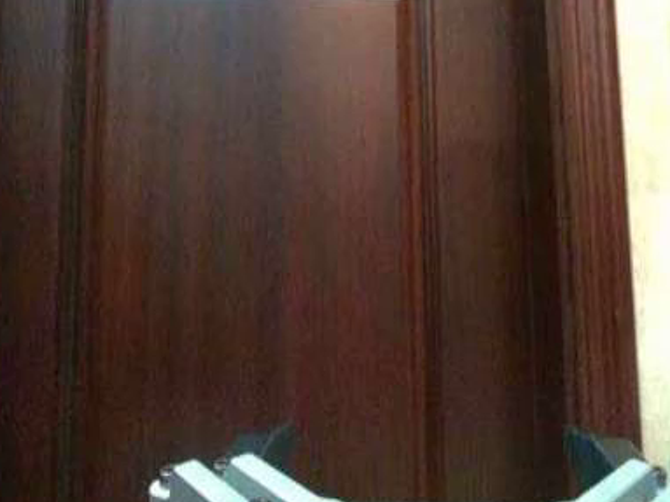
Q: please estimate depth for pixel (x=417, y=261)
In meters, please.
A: Looking through the camera, pixel (x=417, y=261) is about 0.70m away.
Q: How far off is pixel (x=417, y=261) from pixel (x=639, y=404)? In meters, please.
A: The straight-line distance between pixel (x=639, y=404) and pixel (x=417, y=261) is 0.28m.
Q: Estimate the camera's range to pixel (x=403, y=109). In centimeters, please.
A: The distance between the lens and pixel (x=403, y=109) is 72cm.
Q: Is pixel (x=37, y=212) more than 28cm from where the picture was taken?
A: yes
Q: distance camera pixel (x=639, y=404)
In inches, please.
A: From where the picture was taken, pixel (x=639, y=404) is about 22in away.
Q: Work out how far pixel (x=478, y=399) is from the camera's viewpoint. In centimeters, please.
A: The distance between the lens and pixel (x=478, y=399) is 68cm.
